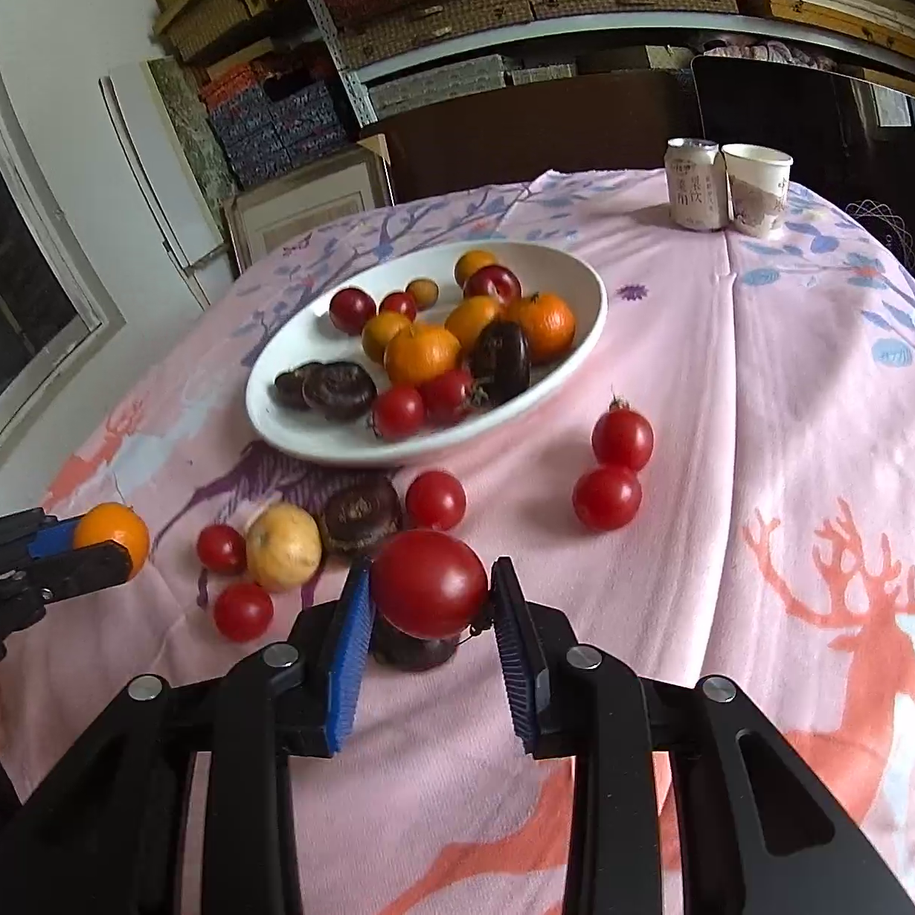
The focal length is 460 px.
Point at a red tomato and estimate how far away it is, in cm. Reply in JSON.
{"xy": [429, 582], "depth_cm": 10.8}
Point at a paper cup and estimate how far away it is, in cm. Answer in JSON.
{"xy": [756, 190], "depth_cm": 29.2}
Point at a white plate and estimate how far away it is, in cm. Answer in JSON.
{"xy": [580, 276], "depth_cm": 29.2}
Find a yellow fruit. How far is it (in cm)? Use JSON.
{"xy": [284, 547], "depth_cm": 20.5}
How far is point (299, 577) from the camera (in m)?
0.209
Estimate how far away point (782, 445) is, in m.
0.182
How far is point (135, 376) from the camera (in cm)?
120.9
